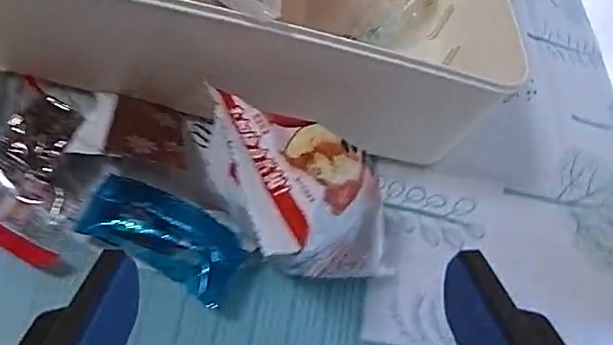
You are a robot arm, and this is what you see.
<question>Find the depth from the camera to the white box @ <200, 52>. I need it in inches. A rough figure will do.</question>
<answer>10 in.</answer>
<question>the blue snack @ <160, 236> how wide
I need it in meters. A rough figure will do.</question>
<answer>0.04 m.</answer>
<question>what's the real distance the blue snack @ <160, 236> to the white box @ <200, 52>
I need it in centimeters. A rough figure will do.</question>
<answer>9 cm.</answer>
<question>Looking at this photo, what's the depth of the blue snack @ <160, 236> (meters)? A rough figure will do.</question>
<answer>0.24 m.</answer>
